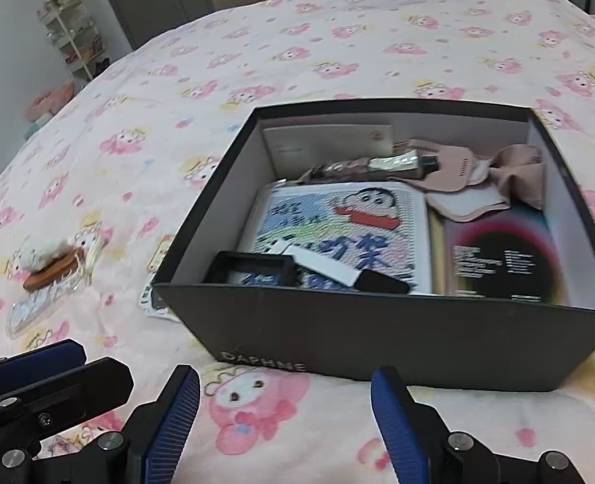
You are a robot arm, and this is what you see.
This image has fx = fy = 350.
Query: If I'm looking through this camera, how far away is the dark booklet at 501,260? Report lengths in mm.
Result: 250mm.
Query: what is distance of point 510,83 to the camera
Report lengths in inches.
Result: 18.9in.
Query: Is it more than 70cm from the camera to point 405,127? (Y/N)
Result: N.
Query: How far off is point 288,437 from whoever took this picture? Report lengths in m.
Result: 0.215m.
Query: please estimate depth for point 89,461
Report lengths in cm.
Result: 5.9cm.
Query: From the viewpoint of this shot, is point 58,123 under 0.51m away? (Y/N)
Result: N.
